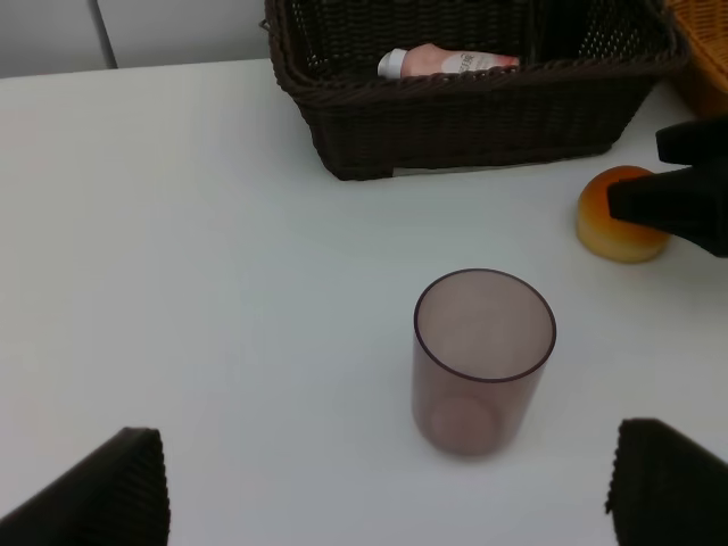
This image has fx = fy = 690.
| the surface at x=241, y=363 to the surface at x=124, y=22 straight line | 37.8 centimetres |
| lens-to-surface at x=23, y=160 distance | 55.3 centimetres |
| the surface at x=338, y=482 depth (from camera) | 38.2 centimetres |
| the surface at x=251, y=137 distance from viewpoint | 57.4 centimetres |
